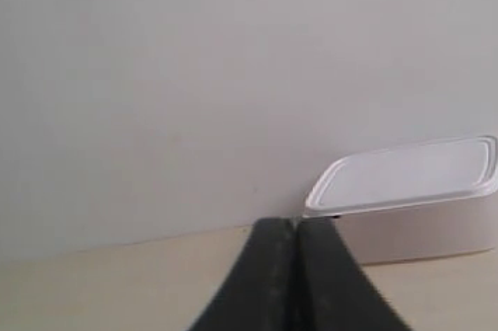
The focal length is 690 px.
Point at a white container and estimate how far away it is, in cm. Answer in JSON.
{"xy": [413, 201], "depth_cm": 63.0}
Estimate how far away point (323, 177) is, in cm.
75.2
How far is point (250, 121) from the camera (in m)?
0.818
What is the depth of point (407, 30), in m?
0.734
